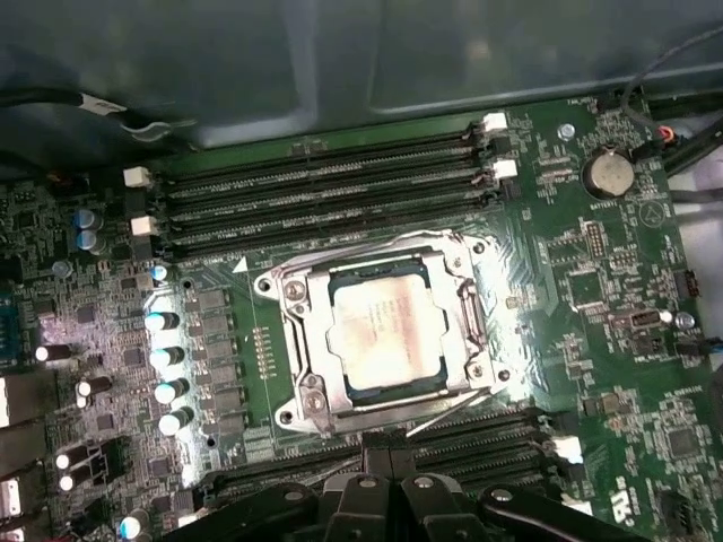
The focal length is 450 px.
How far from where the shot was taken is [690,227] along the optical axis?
0.727ft

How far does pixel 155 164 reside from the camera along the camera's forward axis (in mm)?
192

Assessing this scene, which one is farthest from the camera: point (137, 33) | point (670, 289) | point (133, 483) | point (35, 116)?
point (670, 289)

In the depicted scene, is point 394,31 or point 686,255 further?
point 686,255

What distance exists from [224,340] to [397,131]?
116 mm

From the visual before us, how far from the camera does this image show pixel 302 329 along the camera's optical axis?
185mm

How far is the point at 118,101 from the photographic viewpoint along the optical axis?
6.05 inches

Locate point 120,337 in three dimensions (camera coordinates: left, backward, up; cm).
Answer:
(9.9, -18.5, -2.5)

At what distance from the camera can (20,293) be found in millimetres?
184

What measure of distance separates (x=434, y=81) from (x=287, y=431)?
0.503 feet

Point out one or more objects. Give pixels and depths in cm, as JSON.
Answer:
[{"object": "cpu cover", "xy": [463, 296], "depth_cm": 19.1}]

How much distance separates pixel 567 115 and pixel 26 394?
0.830ft

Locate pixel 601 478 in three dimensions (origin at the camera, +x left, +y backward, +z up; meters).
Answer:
(-0.105, -0.192, -0.088)

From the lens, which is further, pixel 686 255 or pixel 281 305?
pixel 686 255

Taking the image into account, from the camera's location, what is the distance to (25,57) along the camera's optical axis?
0.124m

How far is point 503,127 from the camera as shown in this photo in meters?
0.185

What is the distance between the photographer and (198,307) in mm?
186

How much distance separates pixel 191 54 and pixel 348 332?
11.3 cm
